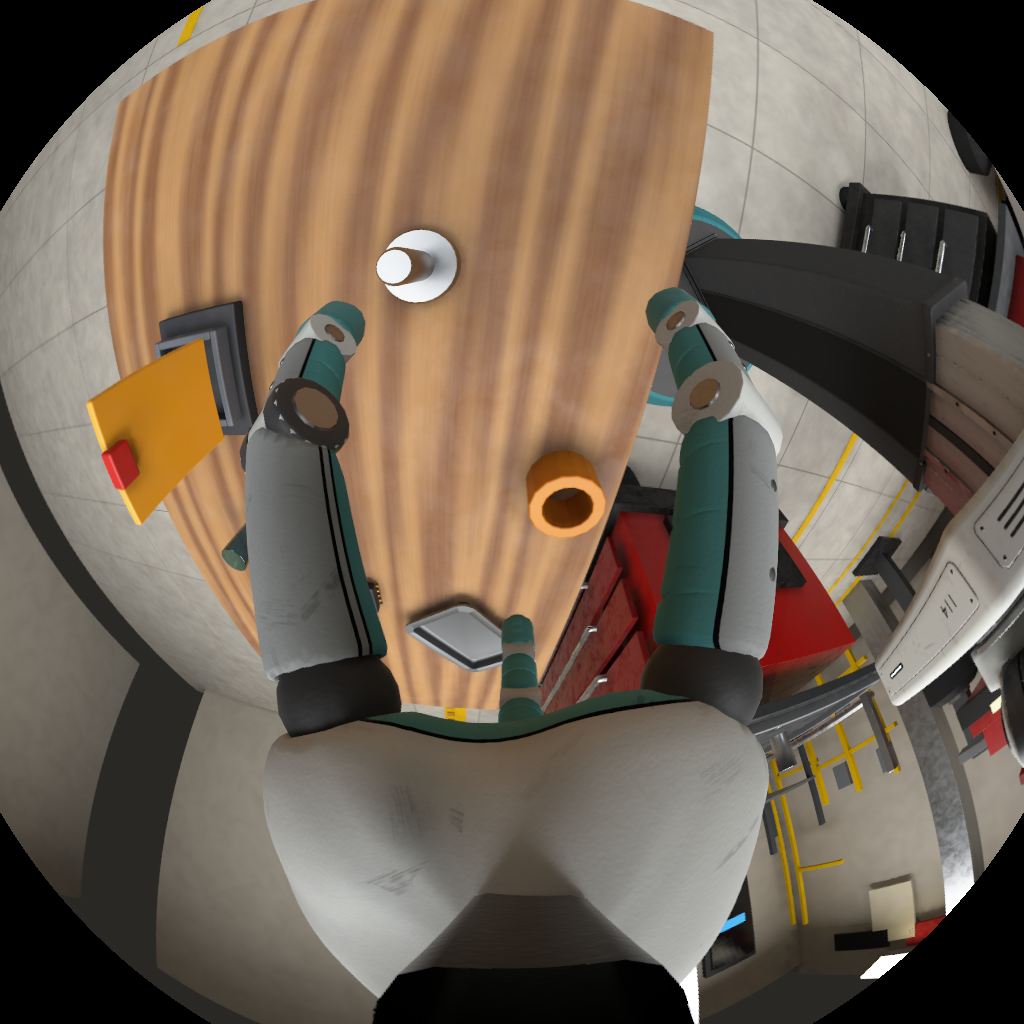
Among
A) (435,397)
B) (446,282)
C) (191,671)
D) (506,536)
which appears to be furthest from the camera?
(191,671)

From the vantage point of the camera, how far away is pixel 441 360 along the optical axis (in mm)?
265

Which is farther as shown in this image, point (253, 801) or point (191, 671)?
point (191, 671)

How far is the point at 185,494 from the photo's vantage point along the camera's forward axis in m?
0.33

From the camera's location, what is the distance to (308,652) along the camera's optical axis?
0.04 metres

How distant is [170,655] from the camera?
2738 mm

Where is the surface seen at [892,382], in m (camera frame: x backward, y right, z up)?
(-0.254, 0.501, 0.170)

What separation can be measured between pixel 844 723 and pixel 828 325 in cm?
486.7

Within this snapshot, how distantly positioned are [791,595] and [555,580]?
99.6 cm

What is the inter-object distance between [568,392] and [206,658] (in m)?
4.34

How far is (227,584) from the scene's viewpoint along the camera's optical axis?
44.3 cm

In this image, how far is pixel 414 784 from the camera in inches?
1.18

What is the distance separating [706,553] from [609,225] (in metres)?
0.27

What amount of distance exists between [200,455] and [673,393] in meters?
1.00

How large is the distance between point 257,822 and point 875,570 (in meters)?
6.80

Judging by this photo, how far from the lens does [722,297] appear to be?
1.976 ft

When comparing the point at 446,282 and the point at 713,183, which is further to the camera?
the point at 713,183

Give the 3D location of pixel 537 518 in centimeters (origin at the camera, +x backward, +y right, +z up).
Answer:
(-31.3, 2.2, -0.6)

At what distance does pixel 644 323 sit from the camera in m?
0.25

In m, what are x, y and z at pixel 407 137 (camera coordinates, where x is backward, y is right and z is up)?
(-0.146, -0.075, 0.268)

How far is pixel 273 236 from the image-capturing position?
7.09 inches

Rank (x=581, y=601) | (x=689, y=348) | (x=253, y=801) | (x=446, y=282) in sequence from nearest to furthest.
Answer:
(x=689, y=348), (x=446, y=282), (x=581, y=601), (x=253, y=801)

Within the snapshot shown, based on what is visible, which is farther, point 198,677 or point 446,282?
point 198,677
